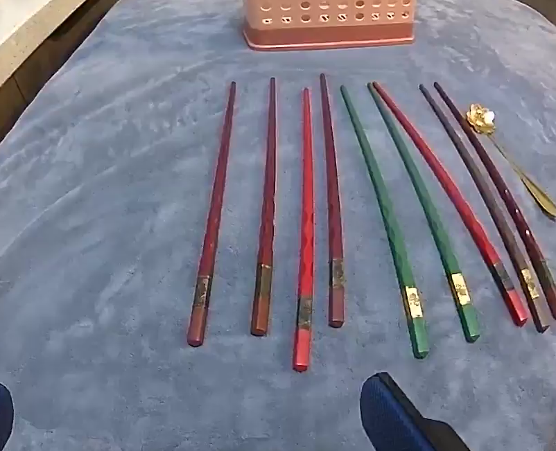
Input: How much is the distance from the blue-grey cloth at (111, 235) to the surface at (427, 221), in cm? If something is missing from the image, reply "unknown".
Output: The direct distance between the blue-grey cloth at (111, 235) and the surface at (427, 221) works out to 20.2 cm.
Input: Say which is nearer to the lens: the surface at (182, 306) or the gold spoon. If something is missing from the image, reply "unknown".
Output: The surface at (182, 306) and the gold spoon differ in depth, and the closer of them is the surface at (182, 306).
